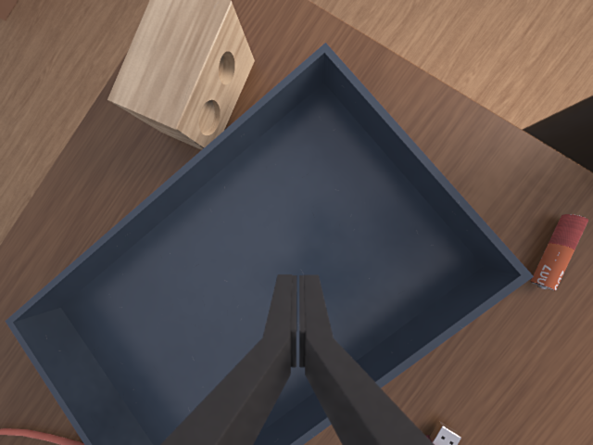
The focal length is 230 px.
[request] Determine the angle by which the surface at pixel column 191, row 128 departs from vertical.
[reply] Approximately 0°.
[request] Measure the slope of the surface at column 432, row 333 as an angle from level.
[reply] Approximately 89°.
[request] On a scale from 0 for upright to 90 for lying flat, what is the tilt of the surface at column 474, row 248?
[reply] Approximately 1°.
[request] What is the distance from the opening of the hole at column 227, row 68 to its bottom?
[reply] Approximately 0.3 in.
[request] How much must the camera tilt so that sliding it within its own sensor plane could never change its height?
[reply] Approximately 6°.
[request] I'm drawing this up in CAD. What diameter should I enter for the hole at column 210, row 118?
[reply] Approximately 0.8 in.
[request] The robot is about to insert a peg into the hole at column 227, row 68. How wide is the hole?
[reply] Approximately 0.7 in.
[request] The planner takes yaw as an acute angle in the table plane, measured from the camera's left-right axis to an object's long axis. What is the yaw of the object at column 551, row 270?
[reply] Approximately 66°.
